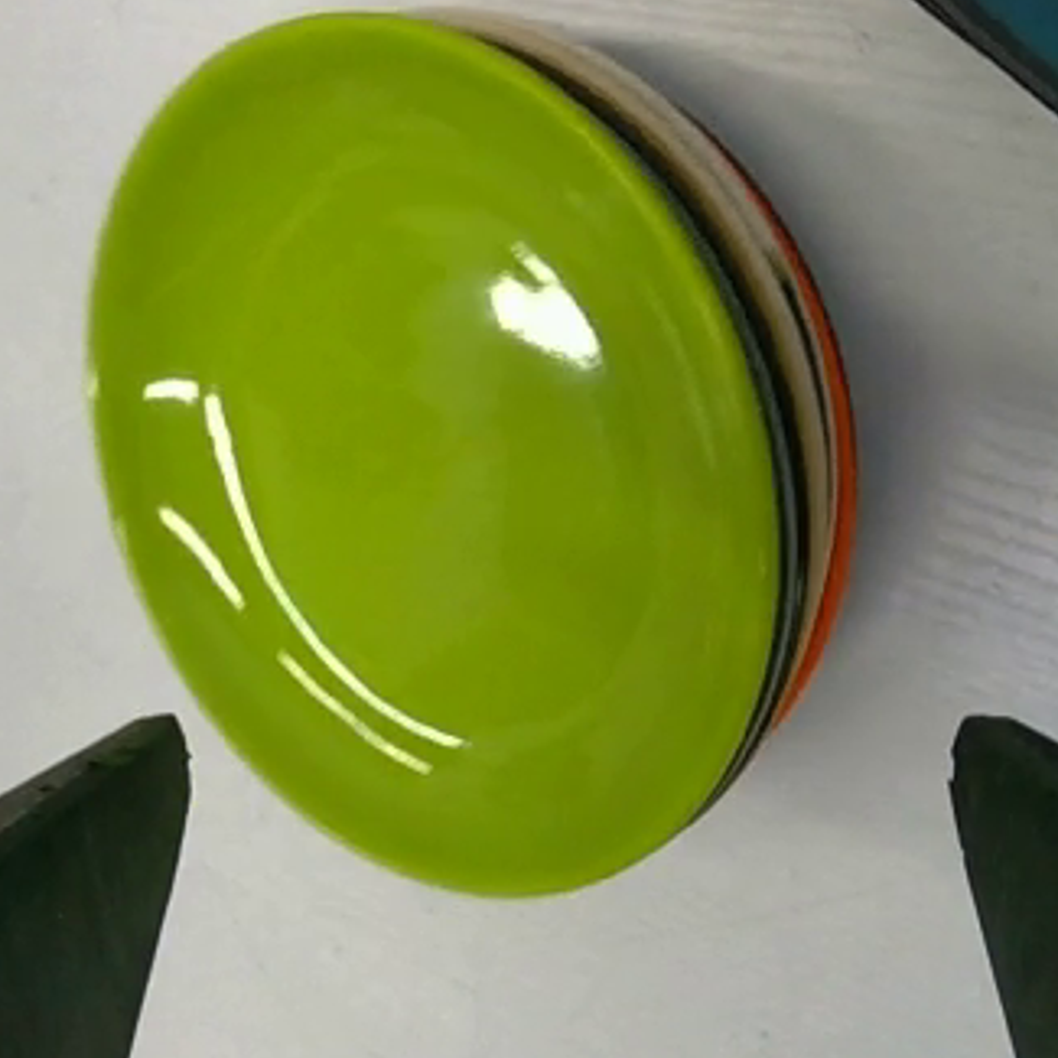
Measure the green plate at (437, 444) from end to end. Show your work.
True size: about 14.5 cm
Endpoints: (299, 19), (572, 885)
Apparent size = sqrt((572 - 299)^2 + (885 - 19)^2) = 908 px
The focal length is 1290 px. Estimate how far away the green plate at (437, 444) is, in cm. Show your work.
Distance = focal length * true size / apparent size = 1290 * 14.5 / 908 = 20.6 cm
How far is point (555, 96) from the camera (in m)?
0.178
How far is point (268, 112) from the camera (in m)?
0.202
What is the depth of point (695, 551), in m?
0.194
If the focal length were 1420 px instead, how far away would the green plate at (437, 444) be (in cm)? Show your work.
Distance = focal length * true size / apparent size = 1420 * 14.5 / 908 = 22.7 cm
